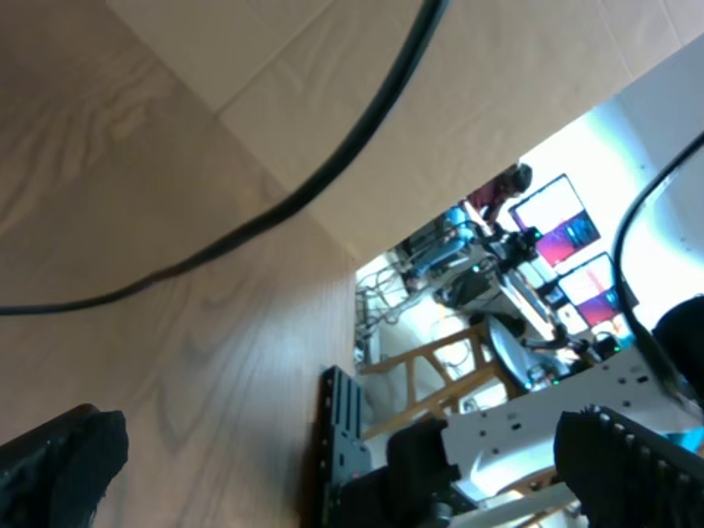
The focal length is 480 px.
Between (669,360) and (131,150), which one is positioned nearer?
(669,360)

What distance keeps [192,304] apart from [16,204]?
7.48 inches

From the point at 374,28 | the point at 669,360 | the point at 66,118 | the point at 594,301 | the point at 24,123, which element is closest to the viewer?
the point at 669,360

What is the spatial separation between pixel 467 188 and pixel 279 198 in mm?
351

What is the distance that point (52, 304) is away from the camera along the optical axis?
15.12 inches

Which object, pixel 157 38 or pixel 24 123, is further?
pixel 157 38

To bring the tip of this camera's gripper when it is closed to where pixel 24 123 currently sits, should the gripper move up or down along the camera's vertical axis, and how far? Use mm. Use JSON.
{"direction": "up", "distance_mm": 173}

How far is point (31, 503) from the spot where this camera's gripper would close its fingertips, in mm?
52

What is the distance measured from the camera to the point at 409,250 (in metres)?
3.607

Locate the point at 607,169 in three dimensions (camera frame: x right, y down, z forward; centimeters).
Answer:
(199.2, -73.6, 372.5)

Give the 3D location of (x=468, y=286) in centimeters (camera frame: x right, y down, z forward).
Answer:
(80.9, 15.8, 333.0)

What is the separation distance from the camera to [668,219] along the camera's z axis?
379.7cm

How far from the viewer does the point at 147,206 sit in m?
0.549

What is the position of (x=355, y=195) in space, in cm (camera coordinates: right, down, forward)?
(0.7, -12.9, 90.7)

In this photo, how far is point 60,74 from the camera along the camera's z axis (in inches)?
21.62

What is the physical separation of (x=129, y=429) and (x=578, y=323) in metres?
3.532

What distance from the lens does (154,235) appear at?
1.744 ft

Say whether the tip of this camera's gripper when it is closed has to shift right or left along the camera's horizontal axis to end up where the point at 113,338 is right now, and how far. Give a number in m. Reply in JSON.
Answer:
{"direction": "left", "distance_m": 0.208}

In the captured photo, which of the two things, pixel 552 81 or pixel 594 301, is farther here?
pixel 594 301

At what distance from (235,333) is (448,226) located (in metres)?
3.059

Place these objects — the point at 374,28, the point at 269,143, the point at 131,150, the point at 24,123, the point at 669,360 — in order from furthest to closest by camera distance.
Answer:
the point at 269,143
the point at 374,28
the point at 131,150
the point at 24,123
the point at 669,360

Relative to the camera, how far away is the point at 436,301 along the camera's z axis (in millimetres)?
3586

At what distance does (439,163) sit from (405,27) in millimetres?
239

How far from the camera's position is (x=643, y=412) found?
36.8cm

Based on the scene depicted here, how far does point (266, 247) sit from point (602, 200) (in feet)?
12.558

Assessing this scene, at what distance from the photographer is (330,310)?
30.81 inches

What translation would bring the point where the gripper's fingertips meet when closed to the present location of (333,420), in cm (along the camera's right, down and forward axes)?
(-2.0, 15.8, 48.9)
